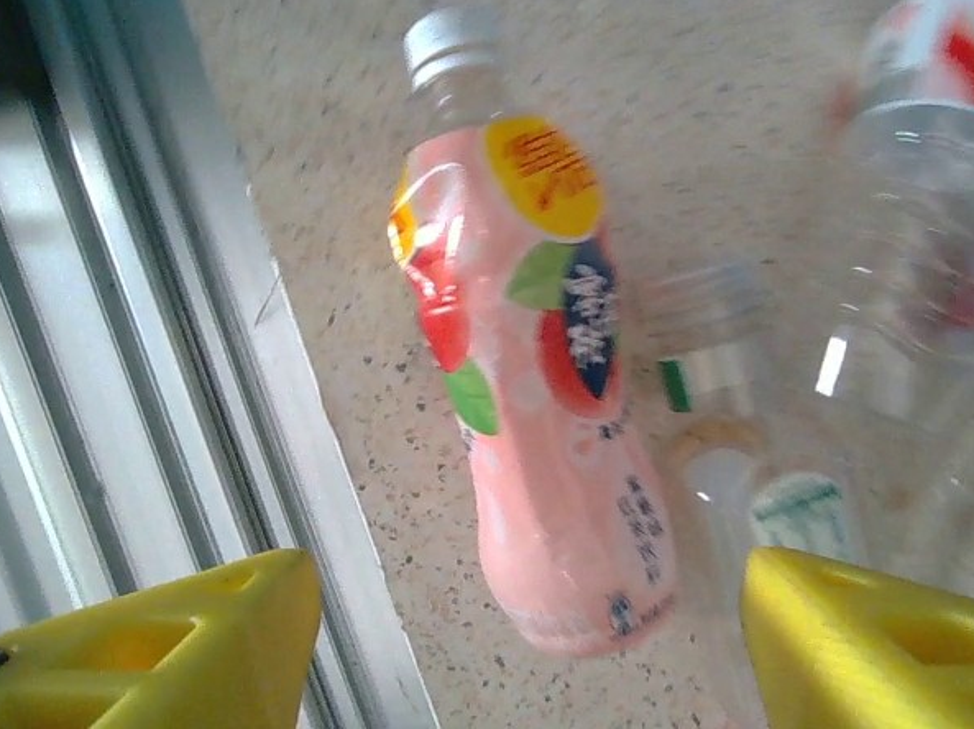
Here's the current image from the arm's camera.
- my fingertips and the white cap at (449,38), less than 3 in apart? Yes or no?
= no
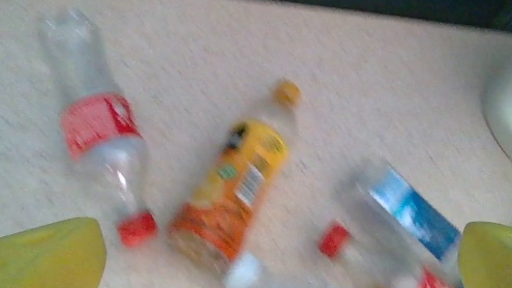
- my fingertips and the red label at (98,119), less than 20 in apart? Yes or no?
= yes
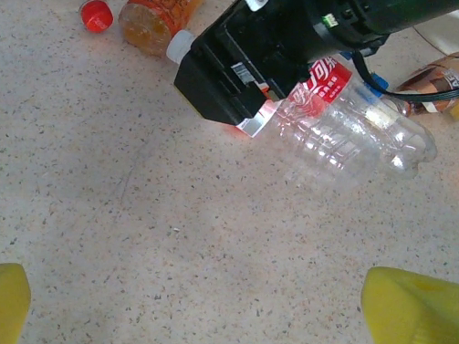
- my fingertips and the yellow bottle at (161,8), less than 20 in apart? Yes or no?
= yes
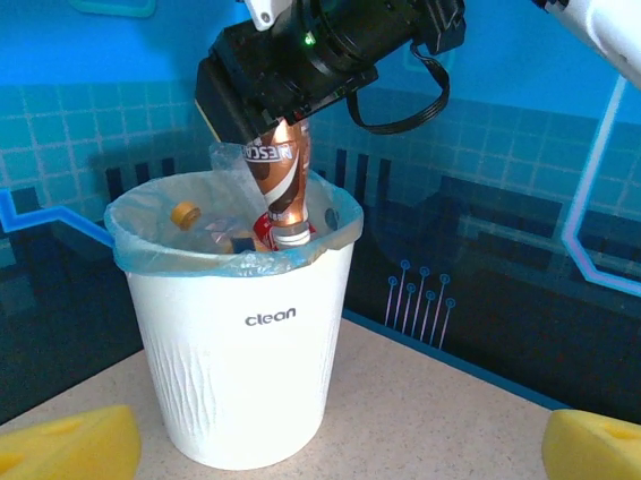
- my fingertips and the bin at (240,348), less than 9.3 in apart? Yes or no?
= no
